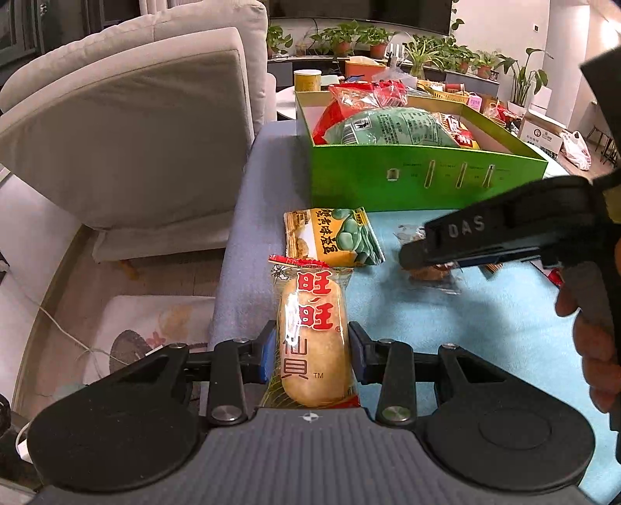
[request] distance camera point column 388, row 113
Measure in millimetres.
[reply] about 249 mm
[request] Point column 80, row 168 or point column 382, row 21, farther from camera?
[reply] point column 382, row 21
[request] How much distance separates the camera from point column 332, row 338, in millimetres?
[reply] about 131 mm
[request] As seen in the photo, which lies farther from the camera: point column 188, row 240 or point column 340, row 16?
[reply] point column 340, row 16
